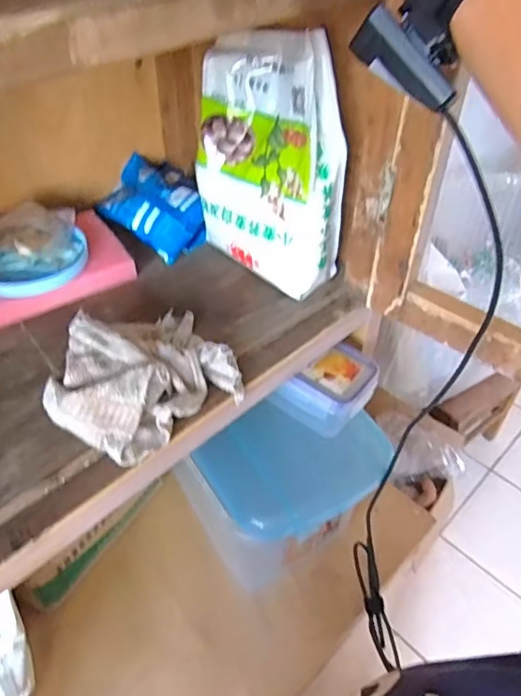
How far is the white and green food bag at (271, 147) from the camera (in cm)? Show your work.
Opposite edges: (295, 30), (295, 300)
Physical span ≈ 27.7 cm
Span in pixels = 300 - 30 = 270 px
Focal length ≈ 530 px
Depth = focal length * physical span / span in pixels = 530 * 27.7 / 270 = 54.4 cm
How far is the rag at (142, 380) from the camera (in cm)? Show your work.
Opposite edges: (43, 391), (244, 391)
Physical span ≈ 17.6 cm
Span in pixels = 244 - 43 = 201 px
Depth = focal length * physical span / span in pixels = 530 * 17.6 / 201 = 46.4 cm
